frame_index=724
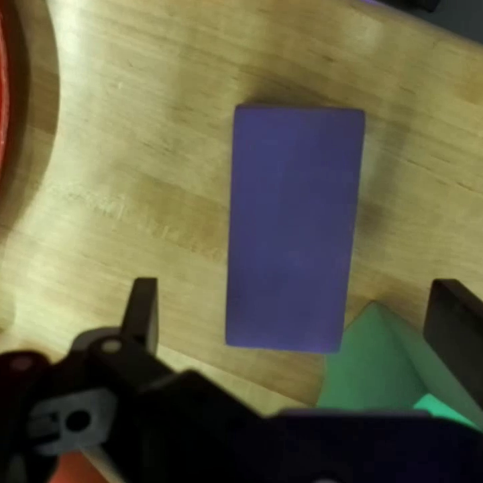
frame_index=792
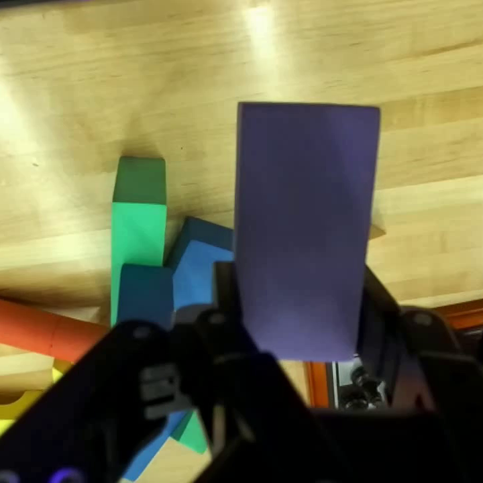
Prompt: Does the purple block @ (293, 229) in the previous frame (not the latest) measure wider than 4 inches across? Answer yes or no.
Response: No

